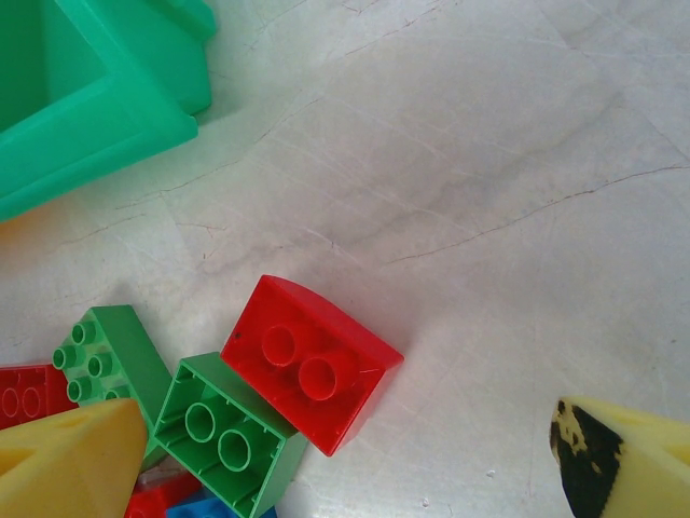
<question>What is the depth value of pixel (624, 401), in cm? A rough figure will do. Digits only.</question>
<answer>11</answer>
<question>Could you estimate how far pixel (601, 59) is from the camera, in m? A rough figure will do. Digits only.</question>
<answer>0.12</answer>
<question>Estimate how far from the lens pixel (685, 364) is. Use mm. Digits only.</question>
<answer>105</answer>
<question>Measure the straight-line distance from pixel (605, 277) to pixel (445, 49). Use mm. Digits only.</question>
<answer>84</answer>
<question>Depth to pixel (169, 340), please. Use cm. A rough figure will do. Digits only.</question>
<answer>18</answer>
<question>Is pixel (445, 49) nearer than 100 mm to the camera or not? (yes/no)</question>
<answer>no</answer>
